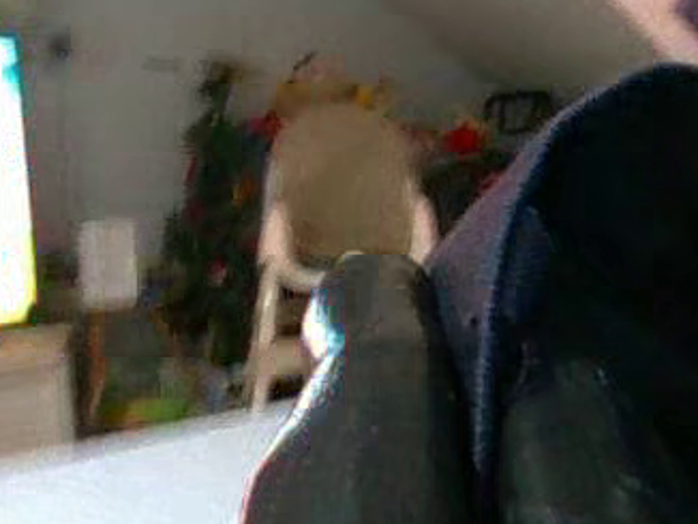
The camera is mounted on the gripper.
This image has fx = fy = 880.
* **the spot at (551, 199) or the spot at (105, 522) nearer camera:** the spot at (551, 199)
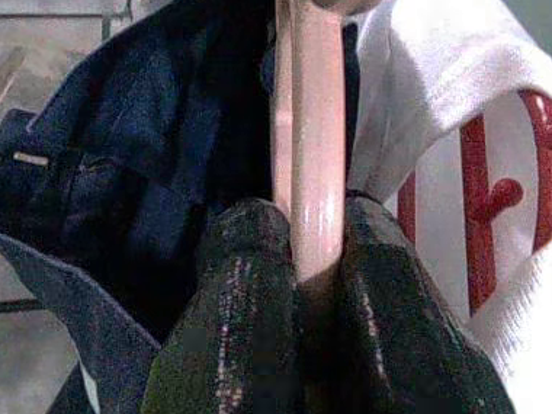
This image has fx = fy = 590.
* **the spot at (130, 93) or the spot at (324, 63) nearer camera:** the spot at (324, 63)
